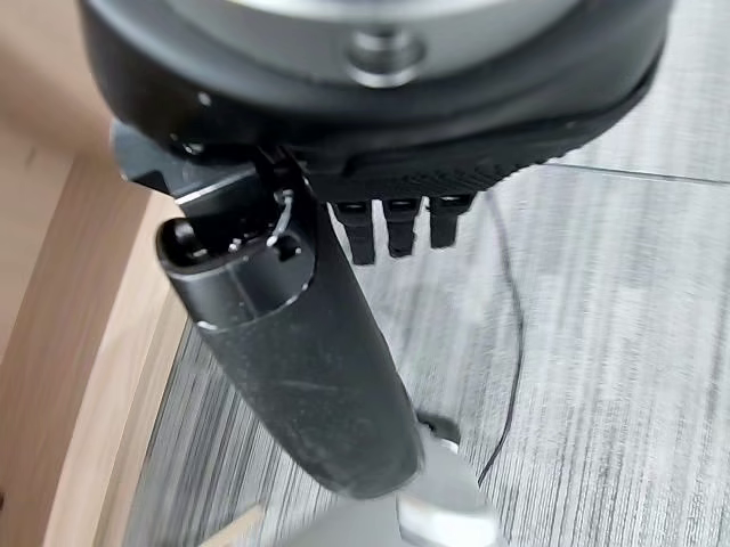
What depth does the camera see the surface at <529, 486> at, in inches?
19.8 in.
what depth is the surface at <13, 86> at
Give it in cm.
41.5 cm.
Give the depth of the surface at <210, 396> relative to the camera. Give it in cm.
61.6 cm.
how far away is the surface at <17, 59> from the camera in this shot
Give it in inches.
14.4 in.
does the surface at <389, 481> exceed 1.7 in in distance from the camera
Yes.
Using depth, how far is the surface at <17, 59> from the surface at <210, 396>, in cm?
51.9 cm.
